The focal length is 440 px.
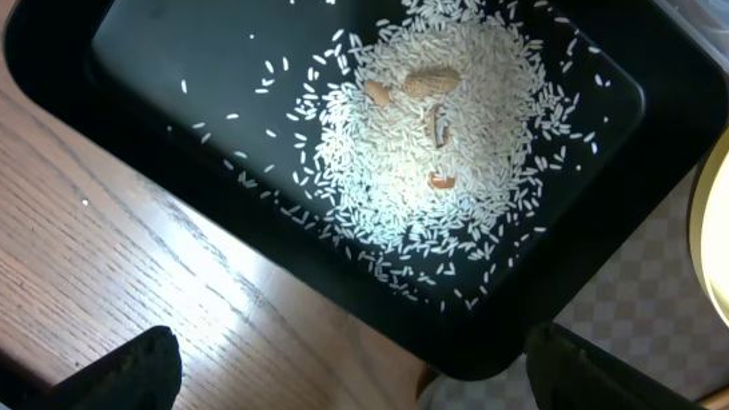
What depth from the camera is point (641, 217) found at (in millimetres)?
210

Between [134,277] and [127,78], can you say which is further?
[134,277]

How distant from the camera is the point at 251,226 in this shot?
0.21 meters

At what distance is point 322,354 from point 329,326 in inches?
0.77

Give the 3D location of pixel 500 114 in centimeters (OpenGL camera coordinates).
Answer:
(6.9, 4.7, -22.4)

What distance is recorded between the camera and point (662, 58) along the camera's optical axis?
20.2cm

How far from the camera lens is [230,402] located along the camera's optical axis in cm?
26.8

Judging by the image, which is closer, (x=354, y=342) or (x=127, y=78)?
(x=127, y=78)

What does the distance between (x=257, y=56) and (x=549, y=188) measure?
0.17 meters

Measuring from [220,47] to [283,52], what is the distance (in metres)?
0.03

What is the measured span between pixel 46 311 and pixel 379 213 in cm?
20.0

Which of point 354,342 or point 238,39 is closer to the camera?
point 238,39

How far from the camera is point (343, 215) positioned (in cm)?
23.5

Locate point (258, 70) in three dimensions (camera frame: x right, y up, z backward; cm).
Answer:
(-5.3, 6.7, -21.2)

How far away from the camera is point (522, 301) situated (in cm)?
24.0

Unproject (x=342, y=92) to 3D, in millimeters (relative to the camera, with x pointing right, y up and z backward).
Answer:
(-11, 57, -217)

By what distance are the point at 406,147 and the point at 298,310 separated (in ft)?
0.37

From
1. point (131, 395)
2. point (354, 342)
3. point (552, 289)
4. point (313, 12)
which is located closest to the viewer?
point (131, 395)

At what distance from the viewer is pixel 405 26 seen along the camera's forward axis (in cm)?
21.0

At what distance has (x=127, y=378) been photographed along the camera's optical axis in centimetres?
7.8

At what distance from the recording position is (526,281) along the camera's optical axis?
245mm

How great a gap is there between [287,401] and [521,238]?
0.564 feet

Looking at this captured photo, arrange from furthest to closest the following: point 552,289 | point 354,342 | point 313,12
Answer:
point 354,342 → point 552,289 → point 313,12
